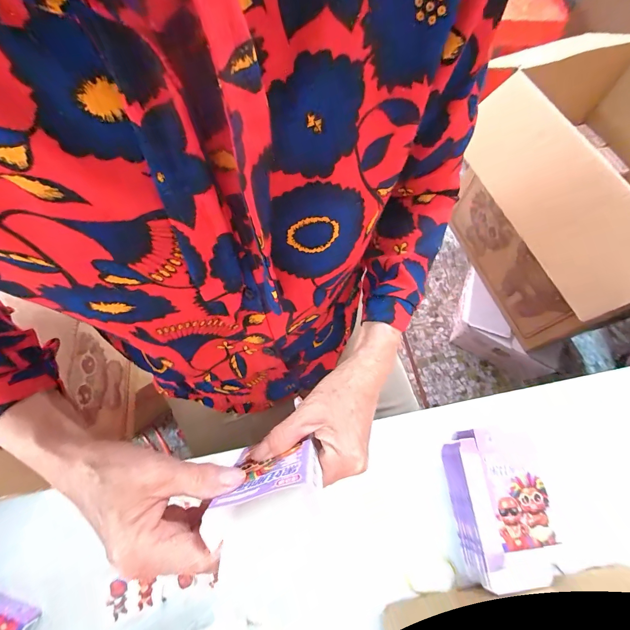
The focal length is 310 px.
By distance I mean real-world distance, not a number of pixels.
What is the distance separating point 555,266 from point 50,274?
2.456 ft

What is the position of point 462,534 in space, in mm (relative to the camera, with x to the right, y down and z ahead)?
(155, 230, 331)

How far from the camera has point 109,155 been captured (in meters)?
0.161

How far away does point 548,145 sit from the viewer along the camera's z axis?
1.962 feet

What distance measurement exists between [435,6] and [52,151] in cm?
19.2

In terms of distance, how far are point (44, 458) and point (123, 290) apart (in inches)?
4.97

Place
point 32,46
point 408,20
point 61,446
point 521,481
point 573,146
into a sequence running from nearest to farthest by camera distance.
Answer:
point 32,46 < point 408,20 < point 61,446 < point 521,481 < point 573,146

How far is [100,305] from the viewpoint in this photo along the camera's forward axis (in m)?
0.215

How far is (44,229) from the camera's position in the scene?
0.172 metres

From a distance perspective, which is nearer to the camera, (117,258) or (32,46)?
(32,46)

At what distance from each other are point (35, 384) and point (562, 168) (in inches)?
32.75

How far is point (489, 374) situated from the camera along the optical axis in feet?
3.402

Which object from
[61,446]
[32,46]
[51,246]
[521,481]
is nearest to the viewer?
[32,46]

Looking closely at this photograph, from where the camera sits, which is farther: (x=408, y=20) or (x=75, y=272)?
(x=75, y=272)

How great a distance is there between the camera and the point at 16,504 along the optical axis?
0.422 metres

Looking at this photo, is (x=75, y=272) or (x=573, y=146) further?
(x=573, y=146)

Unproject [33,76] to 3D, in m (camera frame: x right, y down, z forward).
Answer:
(-0.114, -0.097, 0.128)

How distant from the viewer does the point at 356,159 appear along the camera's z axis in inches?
7.60

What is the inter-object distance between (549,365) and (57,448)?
108.4cm

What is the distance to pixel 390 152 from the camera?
0.664ft

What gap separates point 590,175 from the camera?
1.821 ft

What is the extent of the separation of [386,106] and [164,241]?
0.158 meters

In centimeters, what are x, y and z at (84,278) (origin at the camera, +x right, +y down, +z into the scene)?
(-14.5, -2.3, 19.8)
